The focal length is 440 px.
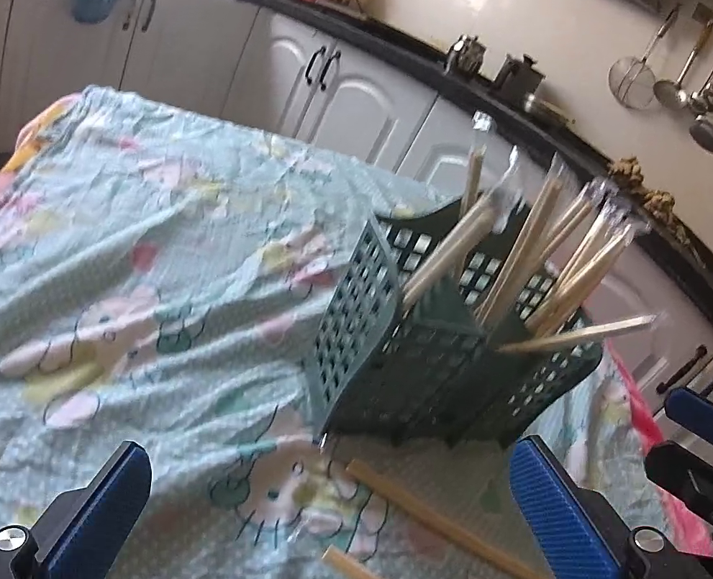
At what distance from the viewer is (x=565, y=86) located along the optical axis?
3.937ft

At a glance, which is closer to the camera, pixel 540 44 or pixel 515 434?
pixel 515 434

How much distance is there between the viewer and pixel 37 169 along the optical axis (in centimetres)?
33.4

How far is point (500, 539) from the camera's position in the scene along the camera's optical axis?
25.7 centimetres

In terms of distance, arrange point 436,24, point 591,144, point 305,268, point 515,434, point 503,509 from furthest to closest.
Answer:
point 436,24 → point 591,144 → point 305,268 → point 515,434 → point 503,509

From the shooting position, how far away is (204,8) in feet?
3.847

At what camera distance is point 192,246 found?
351 millimetres

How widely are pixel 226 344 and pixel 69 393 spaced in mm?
110

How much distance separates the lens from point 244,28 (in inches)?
51.99

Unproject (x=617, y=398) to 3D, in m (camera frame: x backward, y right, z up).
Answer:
(-0.468, 0.325, -0.126)

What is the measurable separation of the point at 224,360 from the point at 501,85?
48.89 inches

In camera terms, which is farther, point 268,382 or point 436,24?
point 436,24

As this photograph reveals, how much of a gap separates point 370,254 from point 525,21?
146.0 cm

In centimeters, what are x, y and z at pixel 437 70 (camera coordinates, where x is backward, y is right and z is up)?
(-90.3, 18.6, 49.5)

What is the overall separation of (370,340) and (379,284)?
0.029 metres

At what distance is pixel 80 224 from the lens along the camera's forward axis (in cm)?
30.7

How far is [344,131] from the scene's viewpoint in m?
1.147

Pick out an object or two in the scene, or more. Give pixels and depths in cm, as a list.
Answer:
- light blue cloth (72,314): 24.4 cm
- dark green lattice utensil basket (397,338): 22.1 cm
